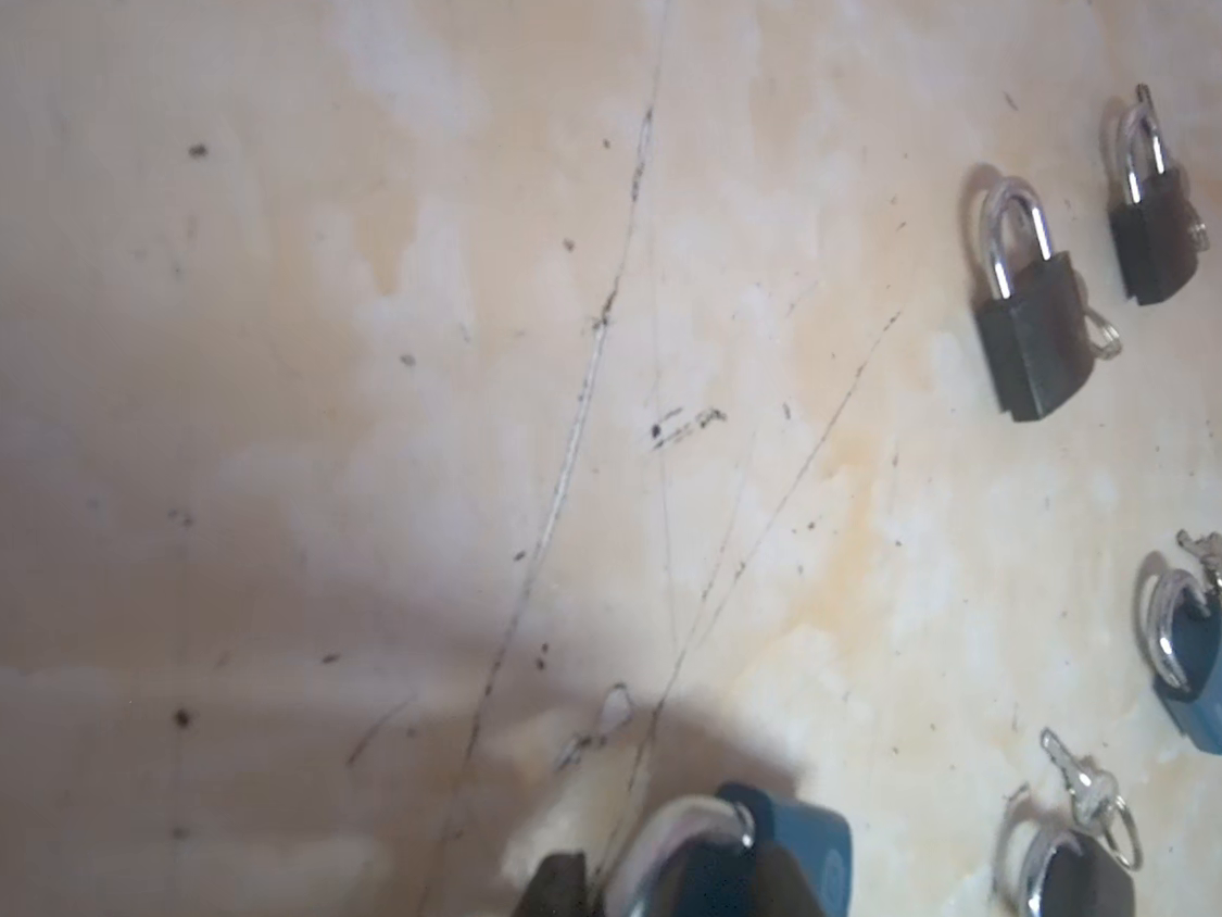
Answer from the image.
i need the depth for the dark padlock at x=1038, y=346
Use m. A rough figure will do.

0.17

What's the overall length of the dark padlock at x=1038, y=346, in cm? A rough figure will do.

4

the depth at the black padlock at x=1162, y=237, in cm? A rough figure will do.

22

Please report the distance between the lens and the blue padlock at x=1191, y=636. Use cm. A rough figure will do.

24

